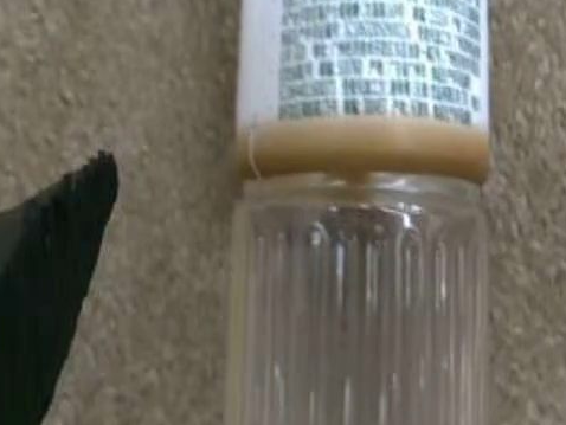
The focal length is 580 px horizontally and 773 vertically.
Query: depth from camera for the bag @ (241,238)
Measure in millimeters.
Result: This photo doesn't show any bag.
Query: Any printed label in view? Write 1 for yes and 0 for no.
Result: 1
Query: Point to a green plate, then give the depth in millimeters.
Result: I don't see any green plate in this image.
